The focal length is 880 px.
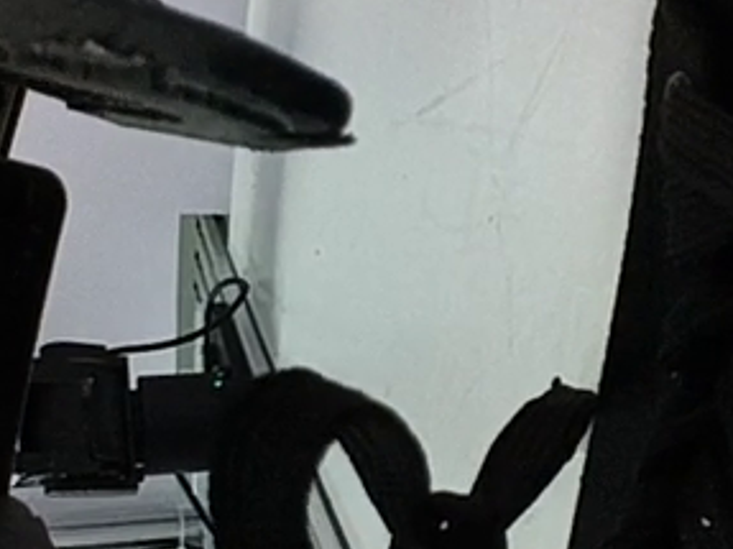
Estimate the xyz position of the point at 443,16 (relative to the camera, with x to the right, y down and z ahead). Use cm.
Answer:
(2.4, -8.3, 27.6)

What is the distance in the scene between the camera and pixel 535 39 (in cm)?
22.1

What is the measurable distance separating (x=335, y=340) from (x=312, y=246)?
0.056 meters

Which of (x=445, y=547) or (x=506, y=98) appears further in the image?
(x=506, y=98)

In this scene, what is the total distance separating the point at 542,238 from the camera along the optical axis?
8.67 inches

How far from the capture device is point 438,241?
0.935 feet

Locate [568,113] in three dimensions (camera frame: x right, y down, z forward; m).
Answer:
(0.048, -0.039, 0.206)

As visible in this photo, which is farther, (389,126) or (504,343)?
(389,126)

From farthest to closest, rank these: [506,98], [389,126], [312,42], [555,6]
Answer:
[312,42] → [389,126] → [506,98] → [555,6]

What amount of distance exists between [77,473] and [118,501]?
0.342m

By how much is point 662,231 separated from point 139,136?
0.564m

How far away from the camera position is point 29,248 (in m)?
0.128

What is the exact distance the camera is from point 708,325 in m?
0.093

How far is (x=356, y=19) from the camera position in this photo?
367 mm

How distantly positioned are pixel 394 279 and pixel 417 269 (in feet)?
0.076

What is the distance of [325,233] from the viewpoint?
0.413 m

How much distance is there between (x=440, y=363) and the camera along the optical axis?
0.284 metres

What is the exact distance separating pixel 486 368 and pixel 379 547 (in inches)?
5.29

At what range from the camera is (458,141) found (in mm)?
267

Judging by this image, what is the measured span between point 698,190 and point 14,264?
0.317ft

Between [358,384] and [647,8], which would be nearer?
[647,8]

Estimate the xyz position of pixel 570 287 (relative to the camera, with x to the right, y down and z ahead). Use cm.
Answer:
(4.9, 0.3, 20.7)

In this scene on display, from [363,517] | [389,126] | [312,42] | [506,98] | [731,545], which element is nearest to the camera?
[731,545]
